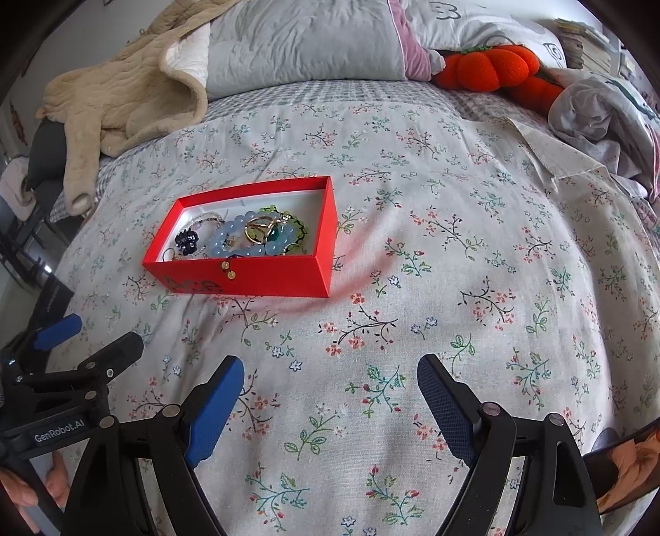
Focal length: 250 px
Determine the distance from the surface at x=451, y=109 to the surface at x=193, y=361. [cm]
Measured point to point, the surface at x=451, y=109 and the surface at x=193, y=361 are 59.0 cm apart.

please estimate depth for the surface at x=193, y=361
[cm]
In camera coordinates, the surface at x=193, y=361 has a depth of 19.5 cm.

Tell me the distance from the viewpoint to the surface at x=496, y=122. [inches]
The surface at x=496, y=122 sits 12.7 in from the camera.

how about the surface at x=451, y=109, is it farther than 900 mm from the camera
no

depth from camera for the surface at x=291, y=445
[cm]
In this image, the depth of the surface at x=291, y=445 is roughly 15.1 cm.

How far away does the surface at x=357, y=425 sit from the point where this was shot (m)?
The range from the camera to the surface at x=357, y=425 is 0.158 m.

